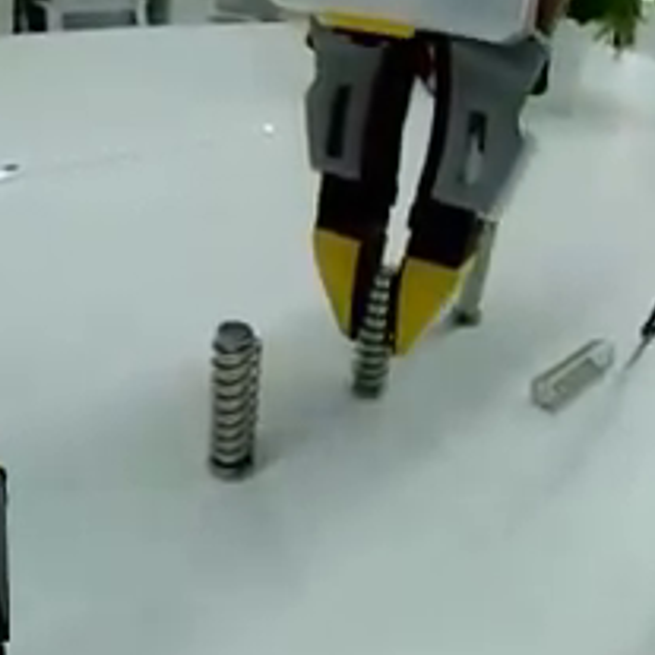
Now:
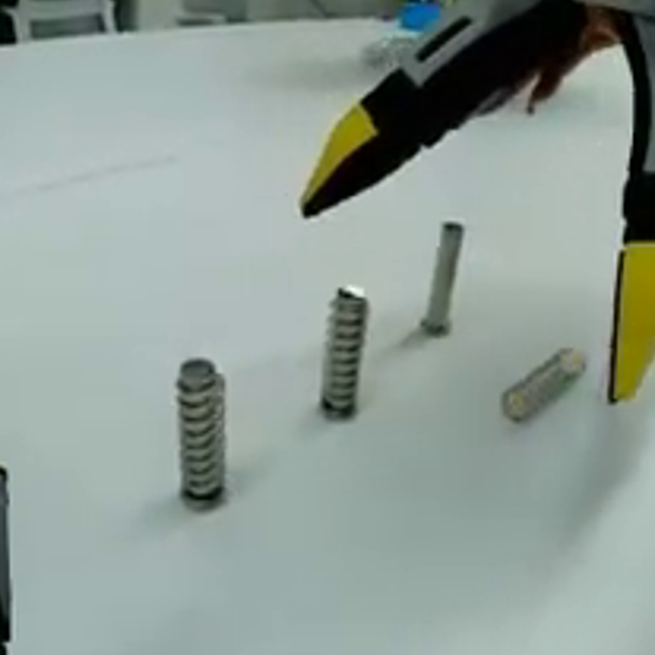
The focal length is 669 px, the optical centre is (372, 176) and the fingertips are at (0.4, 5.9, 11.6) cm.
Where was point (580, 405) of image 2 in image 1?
[607, 397]
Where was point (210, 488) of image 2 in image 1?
[238, 457]
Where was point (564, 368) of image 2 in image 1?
[594, 360]
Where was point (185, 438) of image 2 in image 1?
[216, 402]
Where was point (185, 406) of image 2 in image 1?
[219, 369]
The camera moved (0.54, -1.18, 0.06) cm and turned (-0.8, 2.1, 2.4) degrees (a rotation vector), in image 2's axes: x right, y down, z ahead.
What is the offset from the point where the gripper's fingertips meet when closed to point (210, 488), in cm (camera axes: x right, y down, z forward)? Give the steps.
Match in image 1: (238, 457)
Lens distortion: too large to triangulate
Depth by eye ≈ 20.6 cm
Right of the camera ≈ -5.5 cm
Down from the camera ≈ 10.7 cm
From the fingertips = (right, down, depth) − fingertips = (-5.5, 10.7, 20.6) − (0.4, 5.9, 11.6) = (-5.9, 4.8, 9.0) cm
Between the fingers? no
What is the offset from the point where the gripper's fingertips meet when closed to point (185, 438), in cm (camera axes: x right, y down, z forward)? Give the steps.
Match in image 1: (216, 402)
Lens distortion: too large to triangulate
Depth by eye ≈ 19.8 cm
Right of the camera ≈ -6.0 cm
Down from the camera ≈ 8.4 cm
From the fingertips = (right, down, depth) − fingertips = (-6.0, 8.4, 19.8) − (0.4, 5.9, 11.6) = (-6.4, 2.5, 8.2) cm
Between the fingers? no
